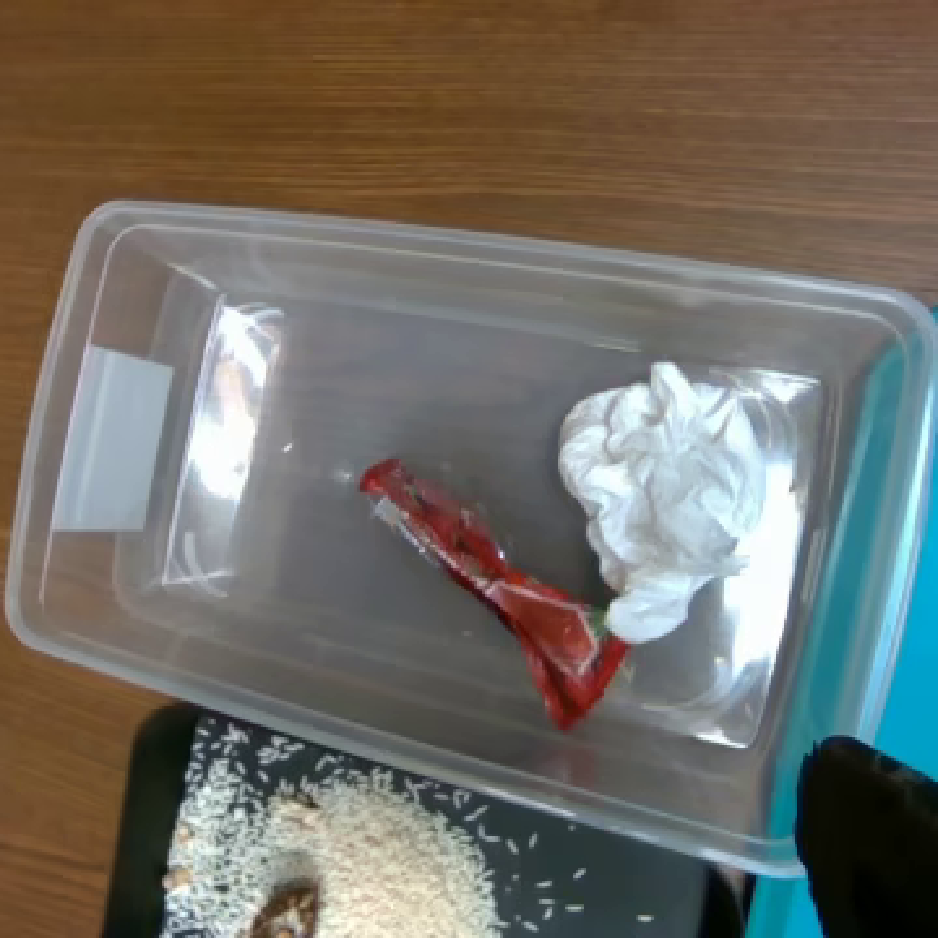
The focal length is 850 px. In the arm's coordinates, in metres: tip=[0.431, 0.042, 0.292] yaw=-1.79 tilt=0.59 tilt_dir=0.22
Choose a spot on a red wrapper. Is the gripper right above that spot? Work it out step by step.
Red wrapper: at (571, 652)
Going straight down, the gripper lands at: (572, 599)
Offset right in the image ≈ 0.000 m
Offset up in the image ≈ -0.022 m
Image right, in the arm's axes = (cos(yaw), sin(yaw)) = (cos(-1.79), sin(-1.79)) = (-0.217, -0.976)
Image up, in the arm's axes = (-sin(yaw), cos(yaw)) = (0.976, -0.217)
Move = offset right * image right + offset up * image up = 0.000 * (-0.217, -0.976) + (-0.022) * (0.976, -0.217) = (-0.021, 0.005) m
Goal = tip + move = (0.431, 0.042) + (-0.021, 0.005) = (0.410, 0.047) m
Distance to move = sqrt((-0.021)^2 + 0.005^2) = 0.022 m
Lined up (within 0.02 m)? 0.022 >= 0.02, so no
